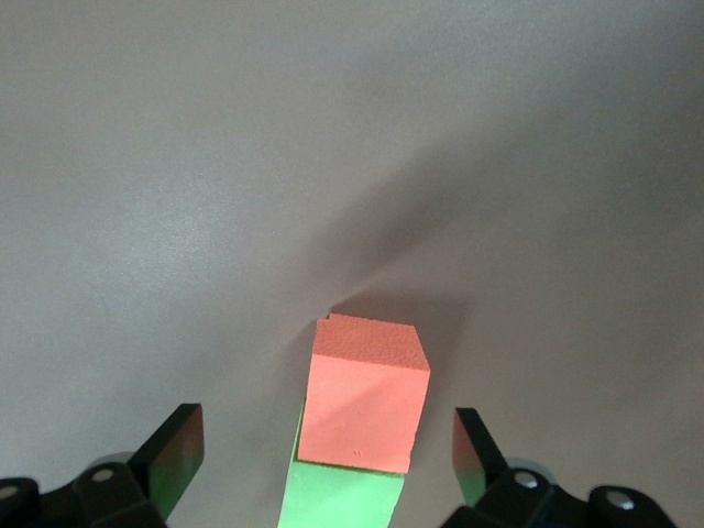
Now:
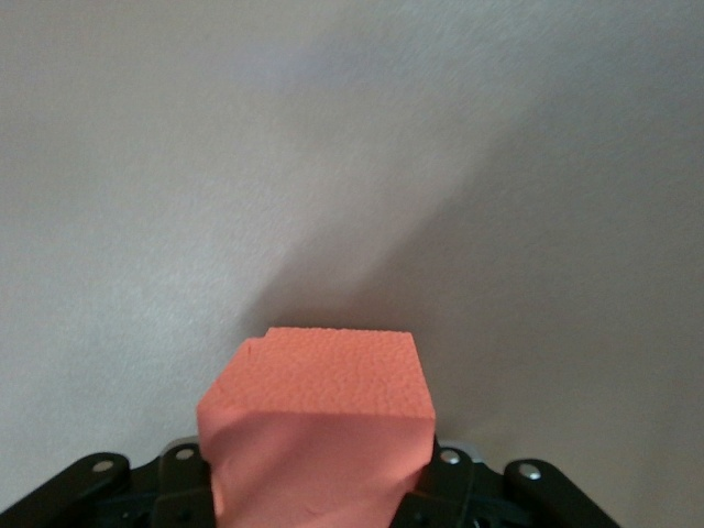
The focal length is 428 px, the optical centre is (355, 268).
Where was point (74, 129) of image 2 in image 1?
[216, 163]
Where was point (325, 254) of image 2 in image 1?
[357, 263]
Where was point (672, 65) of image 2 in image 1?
[574, 190]
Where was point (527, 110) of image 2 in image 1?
[491, 200]
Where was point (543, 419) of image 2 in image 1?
[470, 382]
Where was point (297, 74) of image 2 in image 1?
[361, 156]
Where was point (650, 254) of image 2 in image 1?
[546, 293]
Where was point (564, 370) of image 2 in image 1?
[487, 354]
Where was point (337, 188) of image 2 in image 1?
[372, 226]
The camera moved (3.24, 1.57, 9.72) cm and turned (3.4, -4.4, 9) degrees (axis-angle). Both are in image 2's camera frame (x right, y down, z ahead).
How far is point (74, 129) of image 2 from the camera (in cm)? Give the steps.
Same point in image 1: (216, 163)
Lens distortion: small
With the camera's turn undone = (216, 163) rotated by (-3.4, 4.4, -9) degrees = (241, 211)
Parallax in x = 241 - 74 = 167 px
Pixels from centre = 241 - 355 = -114 px
Depth = (focal length * move right - pixels from centre * move ahead) / parallax = (428 * 3.24 - (-114) * 9.72) / 167 = (1386.72 - (-1108.08)) / 167 = 2494.8 / 167 = 14.9 cm
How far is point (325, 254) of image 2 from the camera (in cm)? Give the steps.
Same point in image 1: (357, 263)
Lens distortion: small
With the camera's turn undone = (357, 263) rotated by (-3.4, 4.4, -9) degrees = (391, 286)
Parallax in x = 391 - 325 = 66 px
Pixels from centre = 391 - 355 = 36 px
Depth = (focal length * move right - pixels from centre * move ahead) / parallax = (428 * 3.24 - 36 * 9.72) / 66 = (1386.72 - 349.92) / 66 = 1036.8 / 66 = 15.7 cm
